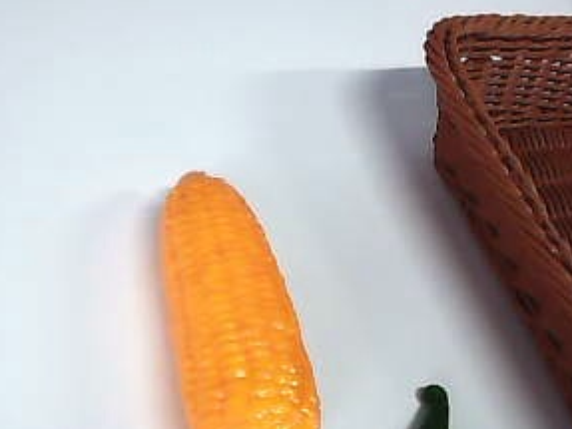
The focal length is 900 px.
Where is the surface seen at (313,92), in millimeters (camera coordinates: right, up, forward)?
(14, 63, 483)

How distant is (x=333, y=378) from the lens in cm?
37.8

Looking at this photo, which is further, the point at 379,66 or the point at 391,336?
the point at 379,66

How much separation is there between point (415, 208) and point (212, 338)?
0.176 metres

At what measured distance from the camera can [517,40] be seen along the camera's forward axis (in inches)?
18.40

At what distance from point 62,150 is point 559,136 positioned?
27.4 centimetres

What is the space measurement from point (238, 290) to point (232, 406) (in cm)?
4.7

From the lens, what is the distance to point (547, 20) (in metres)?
0.475

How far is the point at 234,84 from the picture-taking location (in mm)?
463

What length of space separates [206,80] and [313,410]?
20.1 centimetres

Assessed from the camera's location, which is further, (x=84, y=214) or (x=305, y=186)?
(x=305, y=186)

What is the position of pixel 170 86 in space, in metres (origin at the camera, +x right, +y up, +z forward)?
(-0.056, 0.061, 0.444)

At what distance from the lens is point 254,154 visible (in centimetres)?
43.9

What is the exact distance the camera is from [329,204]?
439 mm

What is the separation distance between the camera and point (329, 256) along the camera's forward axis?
41.9 centimetres

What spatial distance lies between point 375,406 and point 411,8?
27.8 cm

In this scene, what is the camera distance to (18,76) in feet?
1.347

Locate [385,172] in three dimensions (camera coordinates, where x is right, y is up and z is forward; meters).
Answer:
(0.051, 0.021, 0.467)

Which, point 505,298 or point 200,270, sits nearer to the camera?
point 200,270

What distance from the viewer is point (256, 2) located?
1.667ft

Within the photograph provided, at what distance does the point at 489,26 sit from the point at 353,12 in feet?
0.340

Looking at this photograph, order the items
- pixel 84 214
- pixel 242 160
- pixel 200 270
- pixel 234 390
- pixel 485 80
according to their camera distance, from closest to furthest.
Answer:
pixel 234 390, pixel 200 270, pixel 84 214, pixel 242 160, pixel 485 80

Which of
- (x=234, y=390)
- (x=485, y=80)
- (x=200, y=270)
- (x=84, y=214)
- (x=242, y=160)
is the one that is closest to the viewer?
(x=234, y=390)
